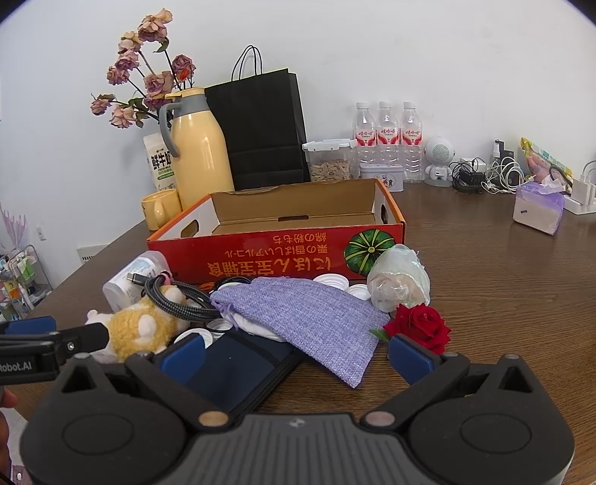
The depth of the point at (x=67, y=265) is 1236 millimeters.
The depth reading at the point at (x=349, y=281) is 332 millimeters.
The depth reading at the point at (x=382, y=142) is 696 millimeters.
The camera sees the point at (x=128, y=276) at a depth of 280 millimeters.
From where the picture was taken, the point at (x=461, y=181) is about 682 millimeters away.
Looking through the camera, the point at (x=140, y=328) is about 212 millimeters away.
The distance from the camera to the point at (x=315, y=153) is 671 millimeters.
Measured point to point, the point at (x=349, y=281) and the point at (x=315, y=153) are 431 millimeters apart.
